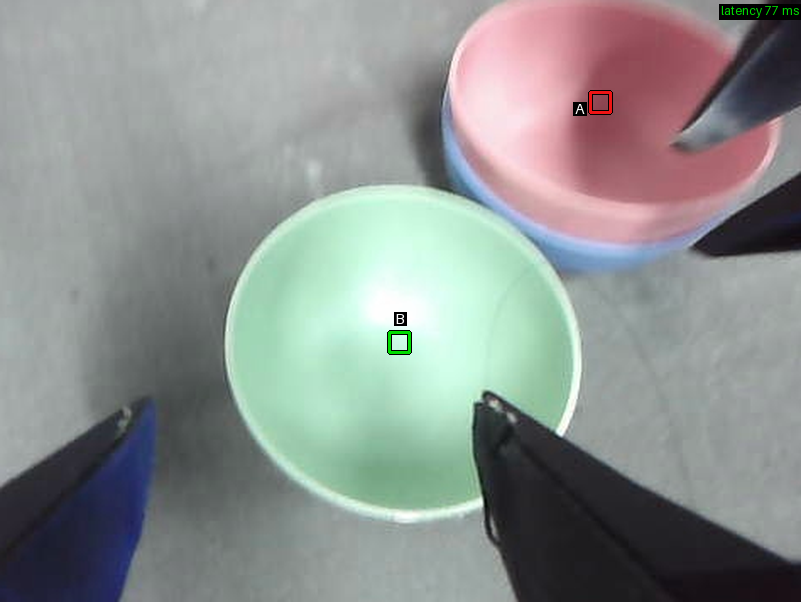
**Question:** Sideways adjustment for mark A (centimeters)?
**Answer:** 16.2 centimetres to the right

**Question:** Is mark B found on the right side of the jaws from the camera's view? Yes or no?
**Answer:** Yes

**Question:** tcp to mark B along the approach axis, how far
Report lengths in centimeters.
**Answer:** 23.4 centimetres

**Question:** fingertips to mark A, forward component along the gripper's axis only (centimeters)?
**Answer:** 32.9 centimetres

